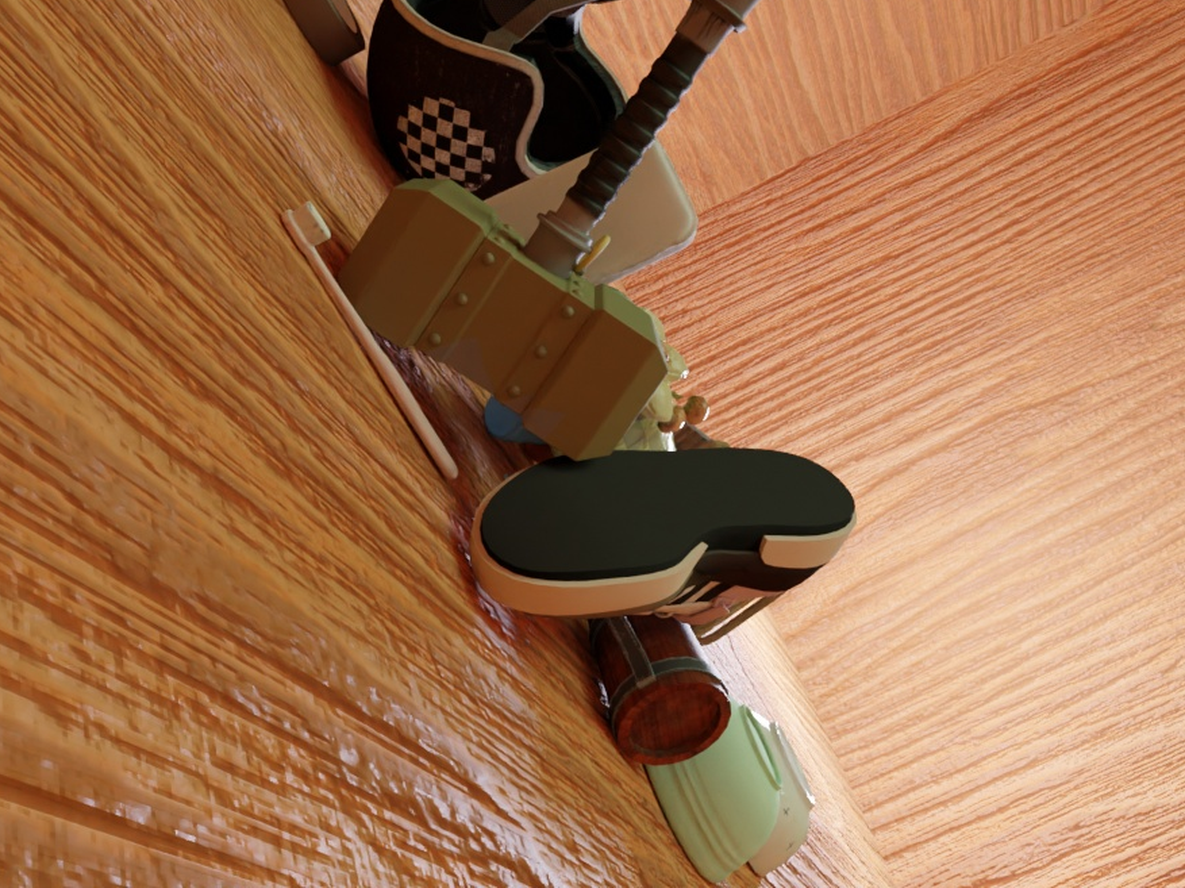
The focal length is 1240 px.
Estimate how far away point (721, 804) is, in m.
0.891
